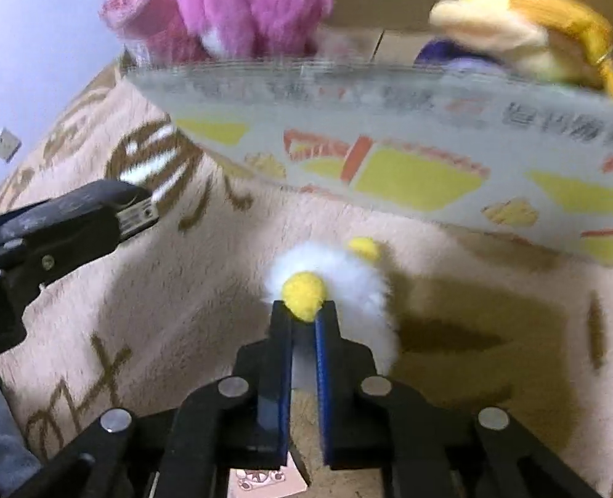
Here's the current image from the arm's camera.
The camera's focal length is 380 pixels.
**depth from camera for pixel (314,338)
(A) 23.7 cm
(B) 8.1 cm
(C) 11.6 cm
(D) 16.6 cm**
(C) 11.6 cm

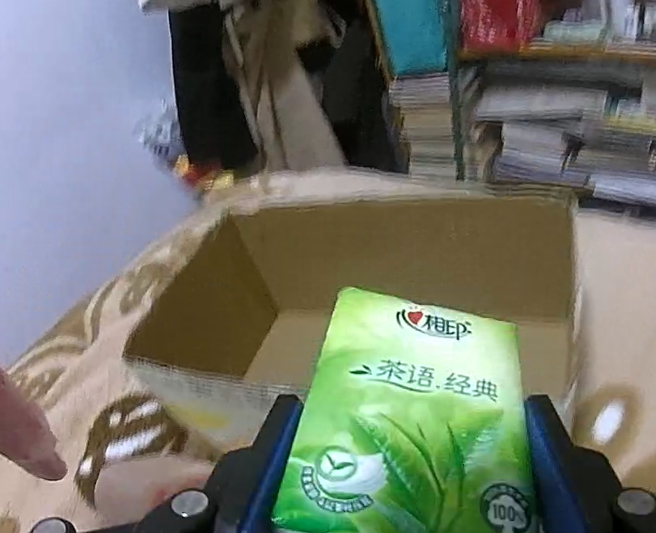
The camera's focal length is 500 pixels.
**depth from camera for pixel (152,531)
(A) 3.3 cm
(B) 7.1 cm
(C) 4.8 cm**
(B) 7.1 cm

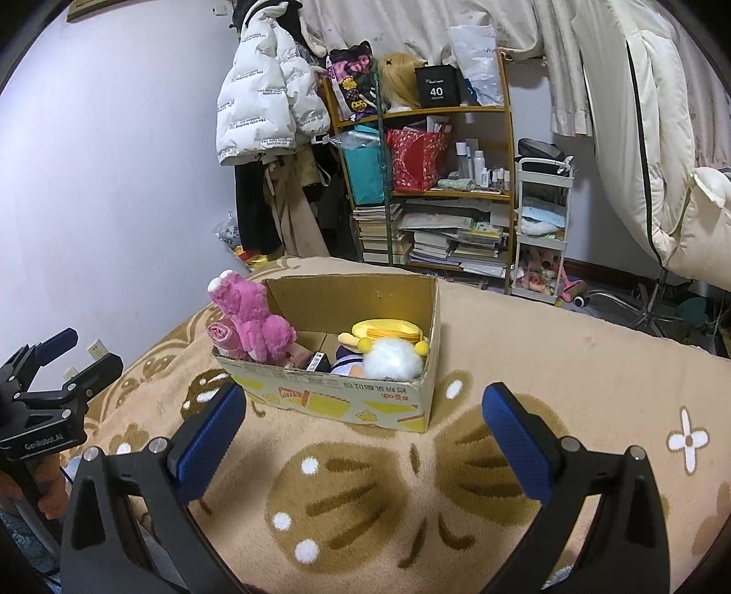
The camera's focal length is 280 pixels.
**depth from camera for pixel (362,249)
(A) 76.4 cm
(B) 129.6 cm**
(B) 129.6 cm

